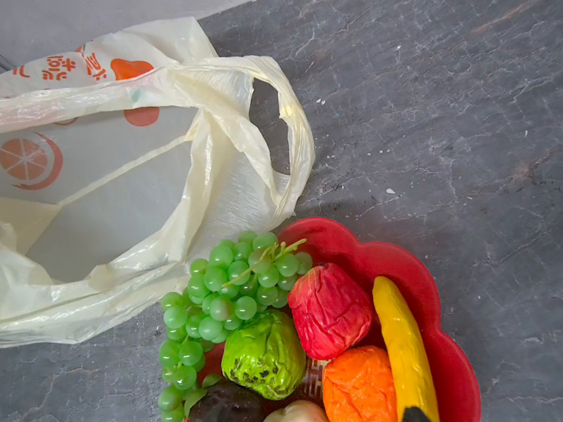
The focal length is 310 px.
### Which side of the yellow plastic banana at column 410, row 368 do I nudge, left or right, so it ends up closer to the middle of the image?
[a] left [b] right
[b] right

### Which side of the image centre is crowded by the yellow plastic banana at column 410, row 368, left or right?
[a] left [b] right
[b] right

